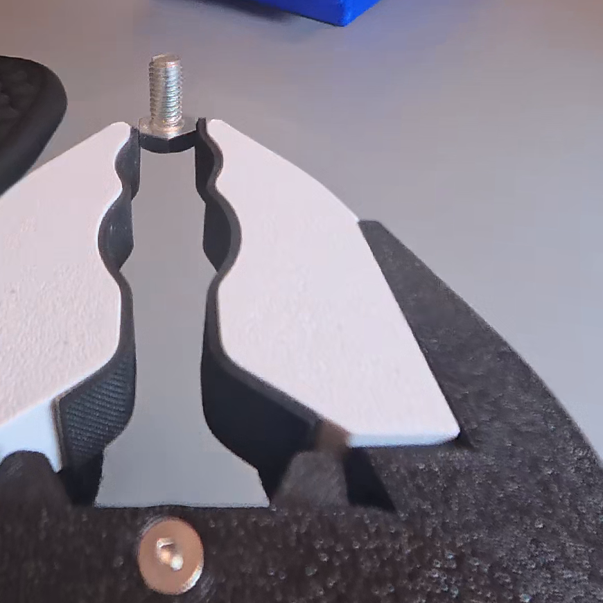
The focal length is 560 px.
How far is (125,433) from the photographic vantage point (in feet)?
0.630

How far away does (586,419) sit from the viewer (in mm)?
210

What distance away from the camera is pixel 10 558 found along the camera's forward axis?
5.1 cm

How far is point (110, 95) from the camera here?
11.76 inches

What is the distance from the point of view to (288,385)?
75 millimetres

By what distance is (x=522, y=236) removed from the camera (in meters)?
0.252
